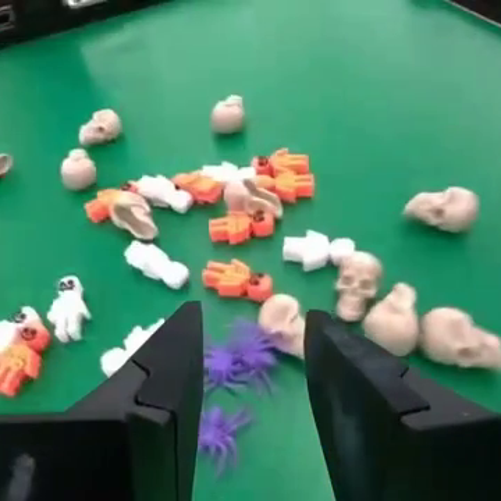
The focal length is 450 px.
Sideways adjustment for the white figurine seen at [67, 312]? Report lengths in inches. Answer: 3.3in left
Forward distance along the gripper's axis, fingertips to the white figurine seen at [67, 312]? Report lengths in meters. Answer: about 0.103m
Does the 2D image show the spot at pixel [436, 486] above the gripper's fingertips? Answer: no
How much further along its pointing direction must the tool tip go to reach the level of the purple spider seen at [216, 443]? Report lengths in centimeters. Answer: about 4.9cm
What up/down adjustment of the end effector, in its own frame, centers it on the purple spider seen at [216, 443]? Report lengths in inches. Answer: 3.3in down
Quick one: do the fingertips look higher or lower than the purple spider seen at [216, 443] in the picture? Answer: higher
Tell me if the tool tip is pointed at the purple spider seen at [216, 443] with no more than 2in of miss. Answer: no
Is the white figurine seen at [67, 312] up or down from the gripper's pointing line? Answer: down
